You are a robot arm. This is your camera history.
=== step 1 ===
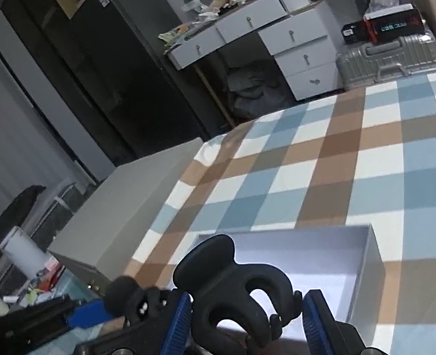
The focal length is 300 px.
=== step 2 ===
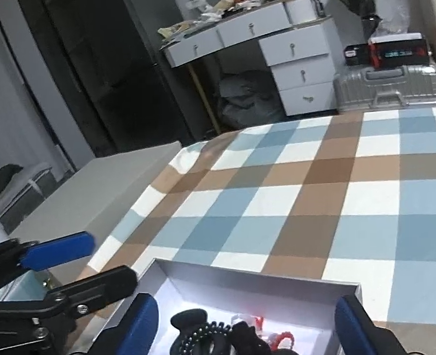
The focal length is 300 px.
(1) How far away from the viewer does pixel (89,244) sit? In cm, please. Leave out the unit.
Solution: 21.2
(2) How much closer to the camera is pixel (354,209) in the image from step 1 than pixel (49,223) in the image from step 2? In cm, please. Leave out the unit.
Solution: 26.4
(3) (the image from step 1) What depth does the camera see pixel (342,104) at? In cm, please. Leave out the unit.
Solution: 52.3
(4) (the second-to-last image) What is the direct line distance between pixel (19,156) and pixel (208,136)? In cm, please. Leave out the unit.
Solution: 215.0
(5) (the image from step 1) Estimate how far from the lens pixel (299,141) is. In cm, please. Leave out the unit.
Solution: 49.7
